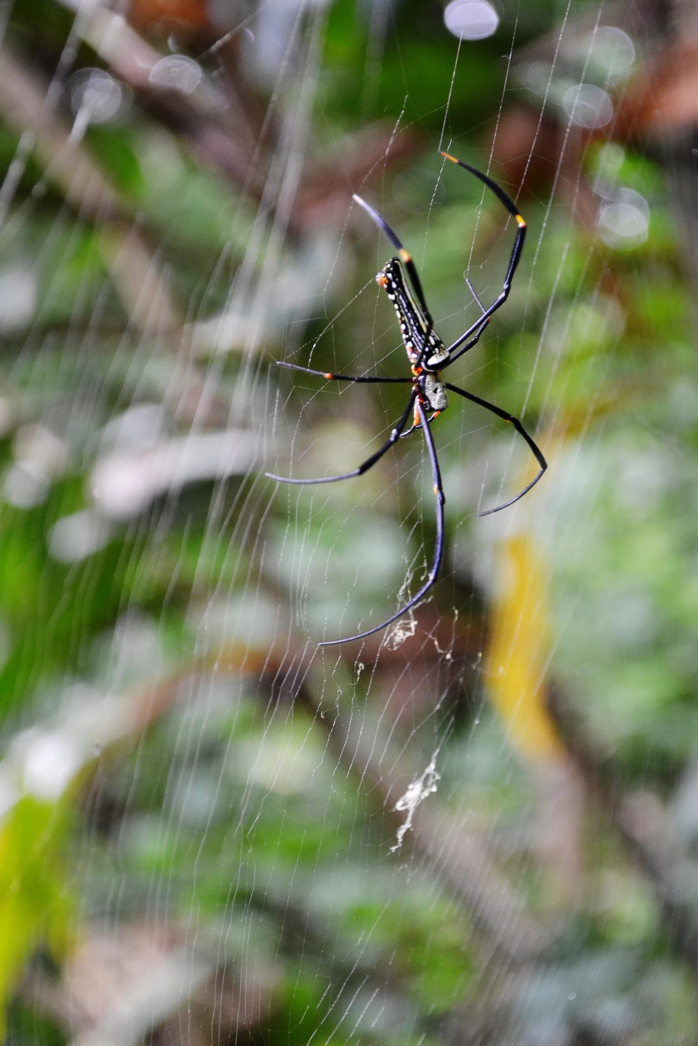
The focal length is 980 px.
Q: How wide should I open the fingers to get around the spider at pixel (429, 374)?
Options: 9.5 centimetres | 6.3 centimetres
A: 6.3 centimetres
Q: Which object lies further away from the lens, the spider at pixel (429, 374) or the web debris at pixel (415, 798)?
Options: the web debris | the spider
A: the web debris
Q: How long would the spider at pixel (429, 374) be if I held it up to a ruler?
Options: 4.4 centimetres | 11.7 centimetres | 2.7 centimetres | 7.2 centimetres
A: 11.7 centimetres
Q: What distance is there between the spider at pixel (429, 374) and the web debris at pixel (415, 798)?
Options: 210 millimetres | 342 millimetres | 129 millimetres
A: 129 millimetres
